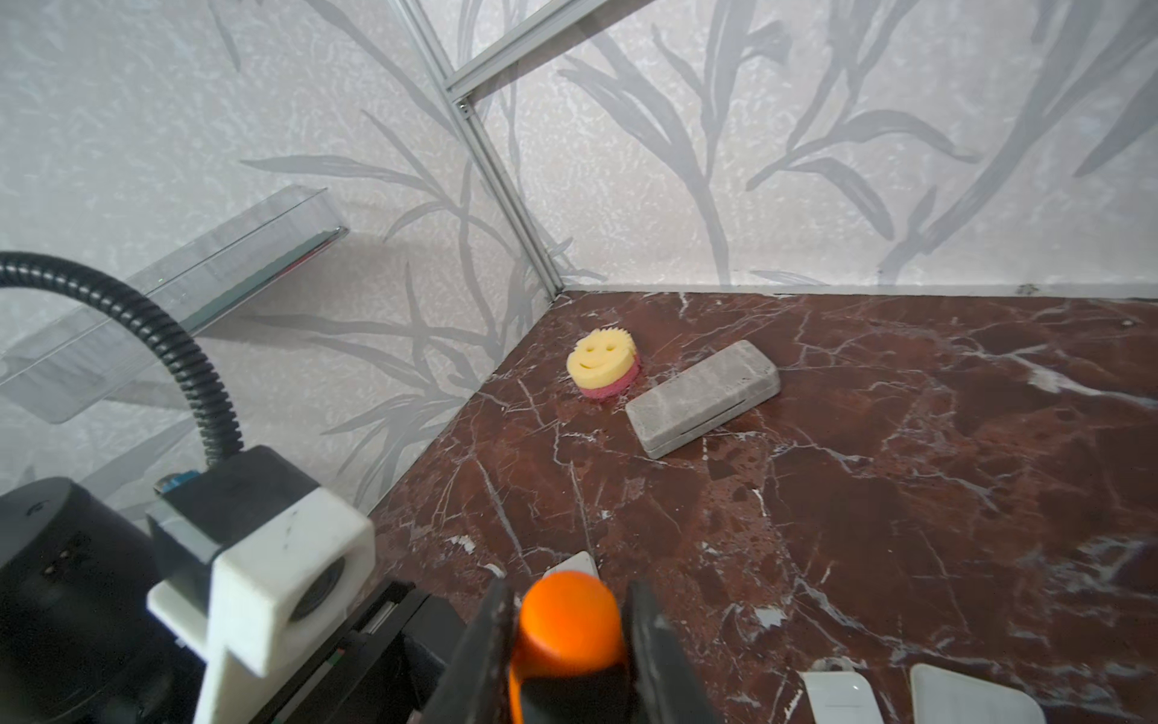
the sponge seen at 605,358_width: 9cm
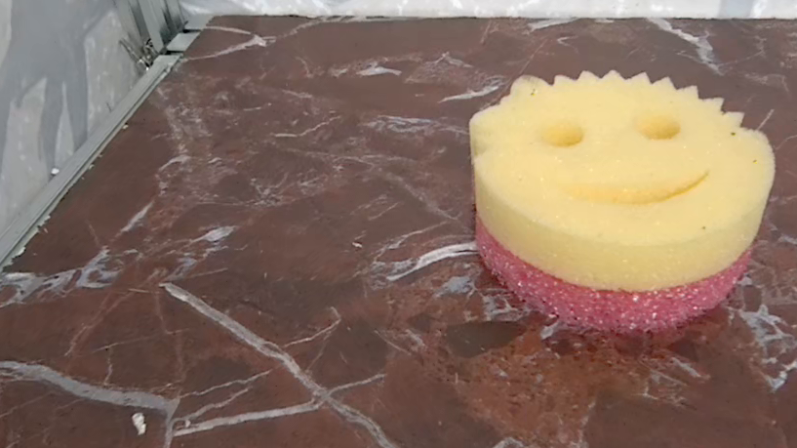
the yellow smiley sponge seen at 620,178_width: 10cm
